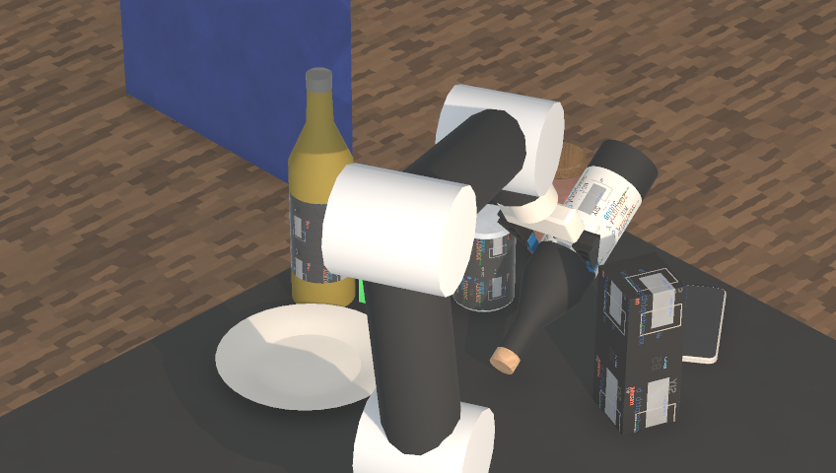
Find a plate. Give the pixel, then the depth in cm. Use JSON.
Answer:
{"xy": [300, 357], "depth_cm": 307.3}

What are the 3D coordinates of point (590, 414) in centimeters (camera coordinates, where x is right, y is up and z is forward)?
(19.3, -19.9, 298.8)

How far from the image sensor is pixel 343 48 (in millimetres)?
4693

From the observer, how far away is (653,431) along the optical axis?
116.59 inches

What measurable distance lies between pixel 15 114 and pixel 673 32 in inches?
52.53

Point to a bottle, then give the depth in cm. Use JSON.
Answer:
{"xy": [313, 193], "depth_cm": 307.1}

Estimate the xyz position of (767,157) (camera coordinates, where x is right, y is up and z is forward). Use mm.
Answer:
(654, 148, 4989)

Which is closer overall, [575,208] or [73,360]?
[575,208]

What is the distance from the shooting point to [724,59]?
17.408ft

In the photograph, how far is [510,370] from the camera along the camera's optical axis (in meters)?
3.01

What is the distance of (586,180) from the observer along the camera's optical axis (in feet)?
10.11

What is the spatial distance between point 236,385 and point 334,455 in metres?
0.16

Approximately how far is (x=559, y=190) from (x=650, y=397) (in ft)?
1.15

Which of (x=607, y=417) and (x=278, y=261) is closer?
(x=607, y=417)

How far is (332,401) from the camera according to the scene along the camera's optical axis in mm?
2985

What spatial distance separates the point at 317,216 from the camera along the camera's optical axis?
3.09 m

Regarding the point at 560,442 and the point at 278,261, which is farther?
the point at 278,261

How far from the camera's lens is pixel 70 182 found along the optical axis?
4.91m

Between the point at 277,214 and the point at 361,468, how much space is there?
7.231ft
